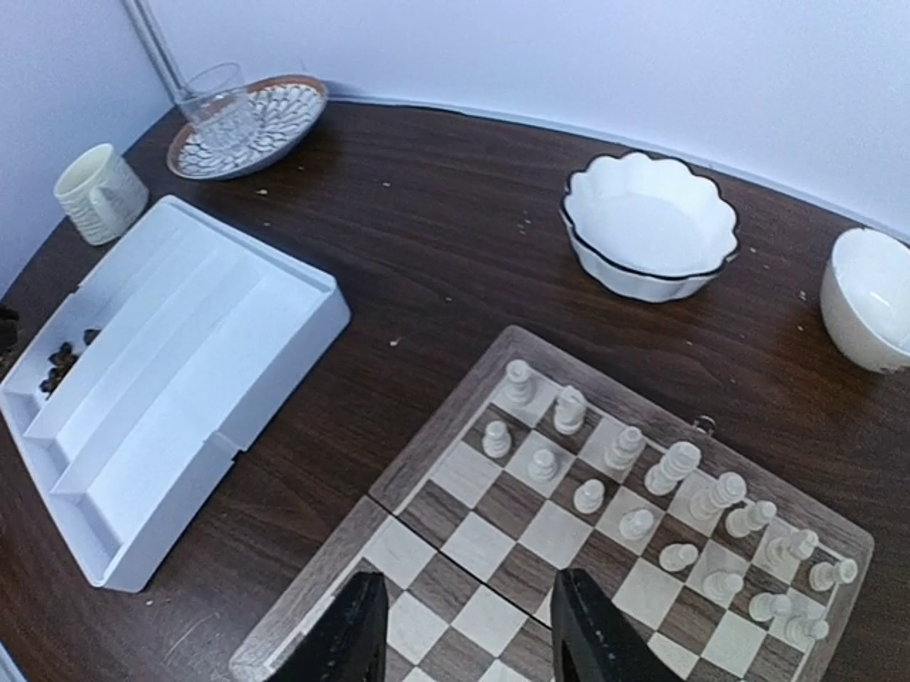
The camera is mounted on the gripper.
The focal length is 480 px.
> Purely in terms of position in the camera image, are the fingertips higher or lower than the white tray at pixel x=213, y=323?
Lower.
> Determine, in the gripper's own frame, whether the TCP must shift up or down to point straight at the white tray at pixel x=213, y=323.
Down.
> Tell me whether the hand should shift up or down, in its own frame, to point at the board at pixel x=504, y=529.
Down.
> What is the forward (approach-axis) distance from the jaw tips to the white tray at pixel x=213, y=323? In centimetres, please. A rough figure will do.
28 cm.
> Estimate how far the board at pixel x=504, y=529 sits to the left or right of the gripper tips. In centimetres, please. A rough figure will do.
2 cm to the right.
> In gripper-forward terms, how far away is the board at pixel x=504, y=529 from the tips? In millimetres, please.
122 mm.
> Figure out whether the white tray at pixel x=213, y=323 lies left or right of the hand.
Left.
